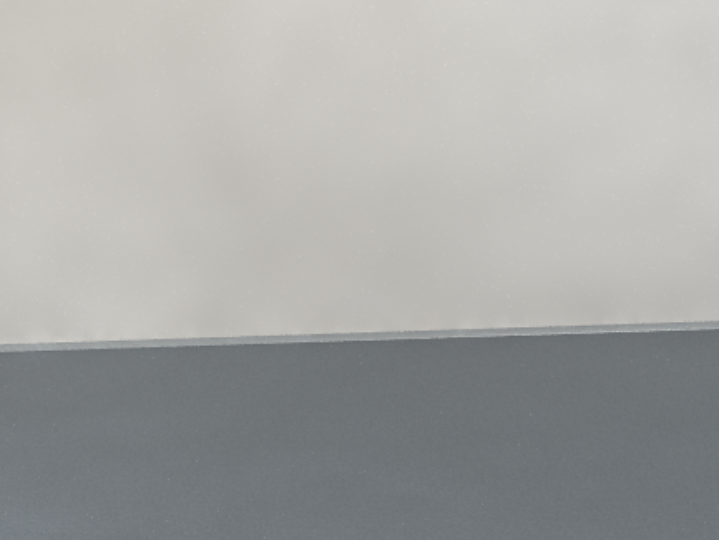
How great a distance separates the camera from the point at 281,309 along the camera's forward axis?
7.14m

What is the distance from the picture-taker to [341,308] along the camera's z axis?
7.14 meters

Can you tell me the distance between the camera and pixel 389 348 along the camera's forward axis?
705 cm

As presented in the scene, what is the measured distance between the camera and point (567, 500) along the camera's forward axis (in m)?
5.44

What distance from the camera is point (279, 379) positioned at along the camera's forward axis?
22.0 feet

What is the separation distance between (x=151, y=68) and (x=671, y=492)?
3.04 meters

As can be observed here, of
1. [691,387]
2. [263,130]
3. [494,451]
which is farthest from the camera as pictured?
[263,130]

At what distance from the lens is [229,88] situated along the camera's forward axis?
683 cm

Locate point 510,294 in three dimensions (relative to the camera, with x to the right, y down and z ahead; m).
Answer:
(0.72, 0.12, 7.13)

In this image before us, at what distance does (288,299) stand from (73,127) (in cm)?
130

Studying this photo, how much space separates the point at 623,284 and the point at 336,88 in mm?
1664

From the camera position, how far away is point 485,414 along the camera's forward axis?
6.24 metres

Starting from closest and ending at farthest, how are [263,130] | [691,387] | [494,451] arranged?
1. [494,451]
2. [691,387]
3. [263,130]

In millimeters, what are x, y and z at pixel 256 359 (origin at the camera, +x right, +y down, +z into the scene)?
(-488, 425, 6950)

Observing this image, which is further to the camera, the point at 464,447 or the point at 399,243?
the point at 399,243

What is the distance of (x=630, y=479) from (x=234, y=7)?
277 cm

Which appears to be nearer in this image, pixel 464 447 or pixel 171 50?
pixel 464 447

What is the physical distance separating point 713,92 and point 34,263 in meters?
3.28

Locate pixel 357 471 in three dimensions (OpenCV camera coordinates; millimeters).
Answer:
(-7, 786, 5731)

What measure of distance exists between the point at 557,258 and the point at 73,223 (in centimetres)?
231

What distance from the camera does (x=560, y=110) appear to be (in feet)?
22.5

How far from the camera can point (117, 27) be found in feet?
22.1

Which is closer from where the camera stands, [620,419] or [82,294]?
[620,419]
